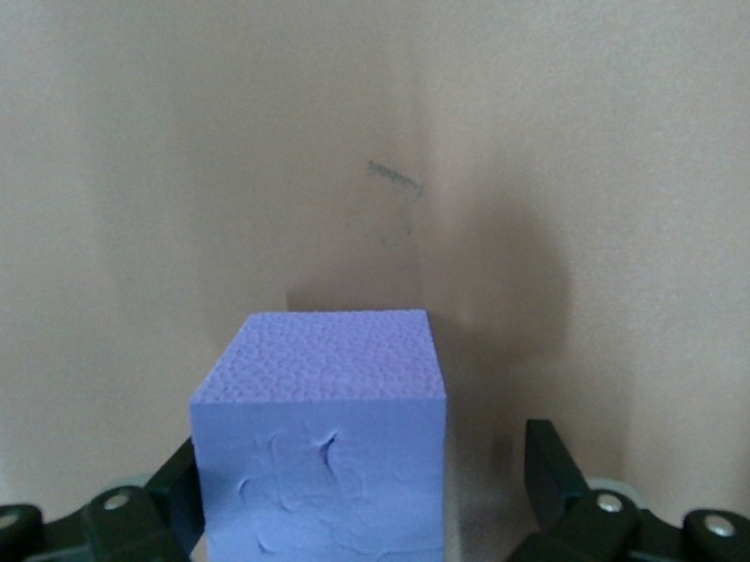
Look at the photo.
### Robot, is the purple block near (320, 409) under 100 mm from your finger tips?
yes

